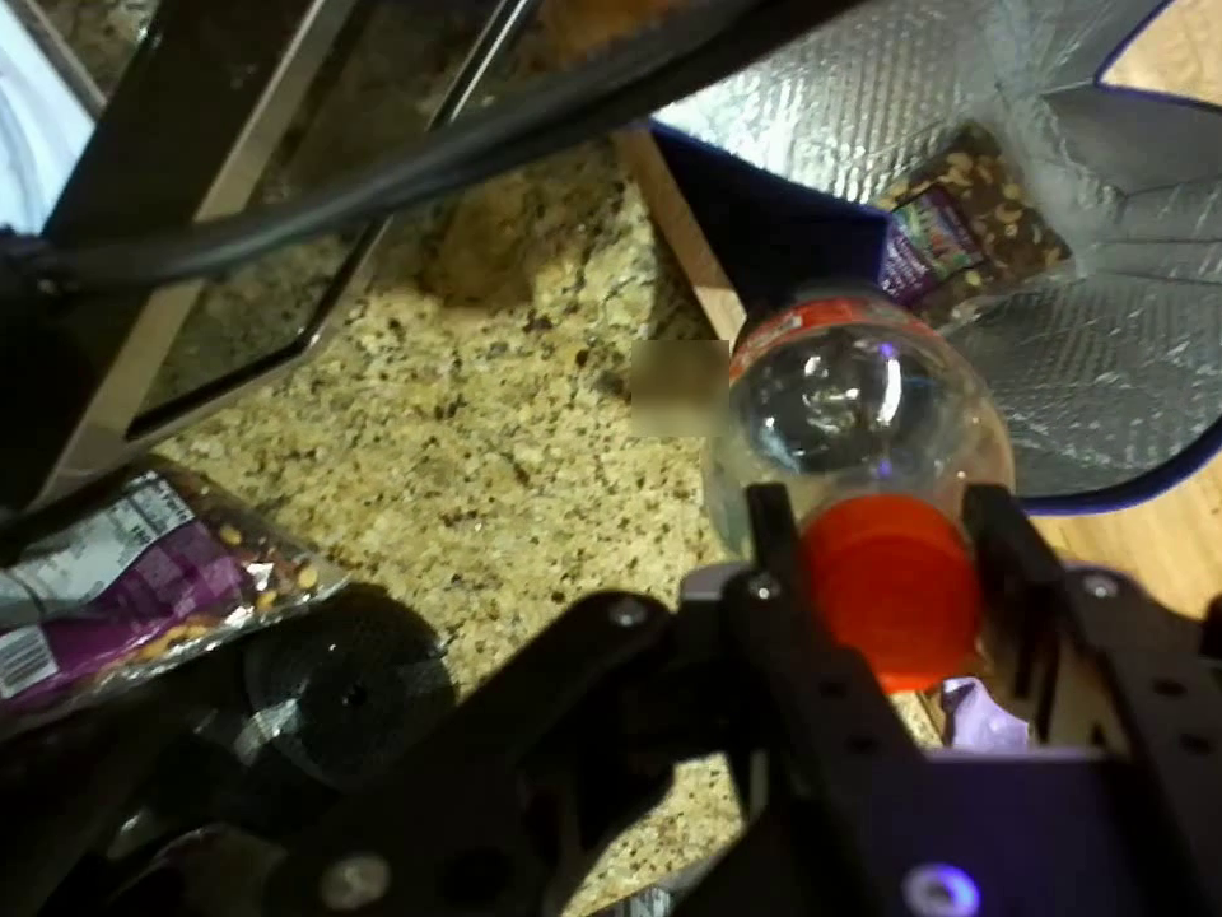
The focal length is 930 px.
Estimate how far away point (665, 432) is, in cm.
58.3
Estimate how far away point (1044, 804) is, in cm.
9.1
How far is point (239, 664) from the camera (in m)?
0.569
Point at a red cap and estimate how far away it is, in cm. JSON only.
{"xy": [881, 545], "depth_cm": 14.6}
